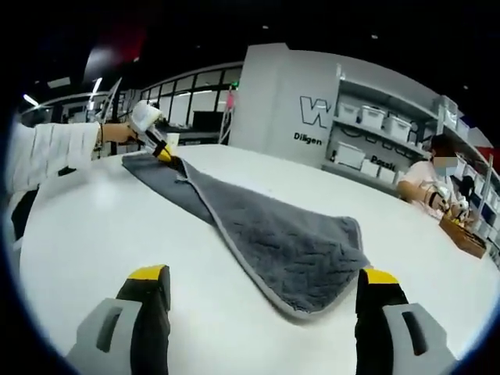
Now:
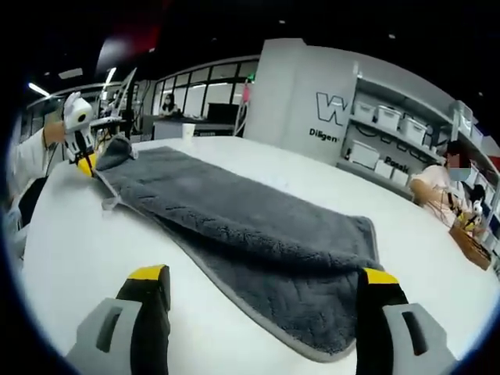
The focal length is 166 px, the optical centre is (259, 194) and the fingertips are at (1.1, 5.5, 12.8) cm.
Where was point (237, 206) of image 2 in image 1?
[225, 210]
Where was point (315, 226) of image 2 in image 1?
[298, 228]
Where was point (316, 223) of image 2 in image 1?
[299, 226]
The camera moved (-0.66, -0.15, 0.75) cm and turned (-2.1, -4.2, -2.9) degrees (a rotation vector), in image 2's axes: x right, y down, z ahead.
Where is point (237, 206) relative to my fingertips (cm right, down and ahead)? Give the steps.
Match in image 1: (225, 210)
Lens distortion: small
Corrected for the turn = (225, 210) rotated by (2.1, 4.2, 2.9) degrees = (237, 202)
Shift in y = 202 − 206 = -4 px, too small to triangulate
Depth ≈ 28.0 cm
Right of the camera = (x − centre x) × depth / focal length = (237 − 259) × 28.0 / 166 = -3.7 cm
Down from the camera = (y − centre y) × depth / focal length = (206 − 194) × 28.0 / 166 = 2.0 cm
From the fingertips = (right, down, depth) − fingertips = (-3.7, 2.0, 28.0) − (1.1, 5.5, 12.8) = (-4.8, -3.5, 15.2) cm
If I closed now, would that point be between the fingertips? no
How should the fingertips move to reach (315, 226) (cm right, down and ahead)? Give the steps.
Match in image 1: (298, 228)
Lens distortion: small
Corrected for the turn = (298, 228) rotated by (2.1, 4.2, 2.9) degrees = (309, 225)
Shift in x = 309 − 315 = -6 px, too small to triangulate
Depth ≈ 26.9 cm
Right of the camera ≈ 9.5 cm
Down from the camera ≈ 5.4 cm
From the fingertips = (right, down, depth) − fingertips = (9.5, 5.4, 26.9) − (1.1, 5.5, 12.8) = (8.4, -0.1, 14.1) cm
If I closed now, would that point be between the fingertips? no
